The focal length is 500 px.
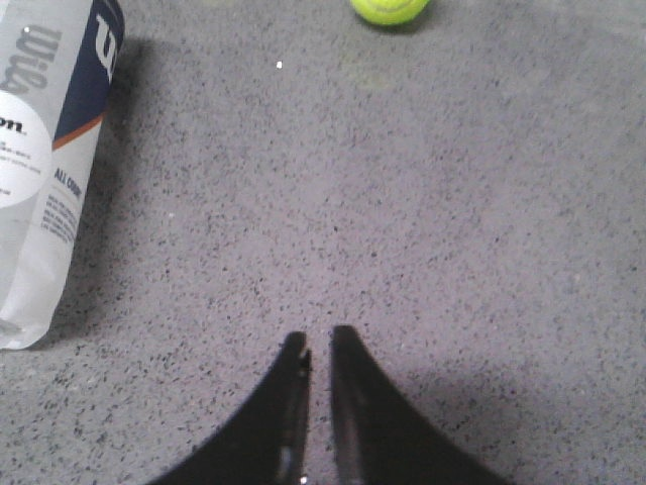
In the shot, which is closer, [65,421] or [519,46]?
[65,421]

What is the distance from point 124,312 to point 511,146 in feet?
0.85

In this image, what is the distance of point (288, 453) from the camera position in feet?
0.23

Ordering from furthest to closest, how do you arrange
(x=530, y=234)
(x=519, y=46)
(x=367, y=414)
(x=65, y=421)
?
(x=519, y=46), (x=530, y=234), (x=65, y=421), (x=367, y=414)

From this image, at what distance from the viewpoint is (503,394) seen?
24.6 cm

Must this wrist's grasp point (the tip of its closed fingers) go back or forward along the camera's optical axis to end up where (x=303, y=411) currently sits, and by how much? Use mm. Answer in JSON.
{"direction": "back", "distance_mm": 38}

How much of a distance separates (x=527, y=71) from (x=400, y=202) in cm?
16.5

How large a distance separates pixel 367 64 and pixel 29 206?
0.25 meters

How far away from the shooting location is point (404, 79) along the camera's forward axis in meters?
0.36

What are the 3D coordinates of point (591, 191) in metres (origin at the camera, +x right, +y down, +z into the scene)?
(0.172, -0.025, 0.318)

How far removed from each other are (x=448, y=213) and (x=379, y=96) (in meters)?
0.10

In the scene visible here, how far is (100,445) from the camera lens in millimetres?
223

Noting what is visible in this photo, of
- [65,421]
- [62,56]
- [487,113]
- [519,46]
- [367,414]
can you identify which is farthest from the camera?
[519,46]

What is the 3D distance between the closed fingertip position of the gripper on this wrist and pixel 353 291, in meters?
0.15

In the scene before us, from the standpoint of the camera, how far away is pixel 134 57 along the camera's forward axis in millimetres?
356

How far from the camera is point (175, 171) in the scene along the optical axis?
12.00 inches

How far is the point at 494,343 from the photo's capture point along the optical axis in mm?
260

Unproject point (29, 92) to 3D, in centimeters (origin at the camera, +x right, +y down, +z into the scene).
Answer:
(-14.0, -6.7, 24.2)

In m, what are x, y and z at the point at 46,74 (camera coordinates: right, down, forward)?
(-0.137, -0.079, 0.252)

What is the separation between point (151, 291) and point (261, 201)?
8.1 cm

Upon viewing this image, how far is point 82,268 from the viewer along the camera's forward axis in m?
0.27

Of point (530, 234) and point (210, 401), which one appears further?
point (530, 234)

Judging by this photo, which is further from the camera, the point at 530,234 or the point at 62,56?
the point at 530,234

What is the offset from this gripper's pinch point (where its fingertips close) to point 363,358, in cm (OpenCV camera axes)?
(0.6, -0.7, -1.9)

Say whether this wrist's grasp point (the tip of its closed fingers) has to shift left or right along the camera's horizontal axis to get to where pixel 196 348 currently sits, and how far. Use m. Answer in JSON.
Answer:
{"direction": "left", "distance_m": 0.064}

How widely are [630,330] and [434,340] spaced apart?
0.353 ft

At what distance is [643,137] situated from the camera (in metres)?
0.35
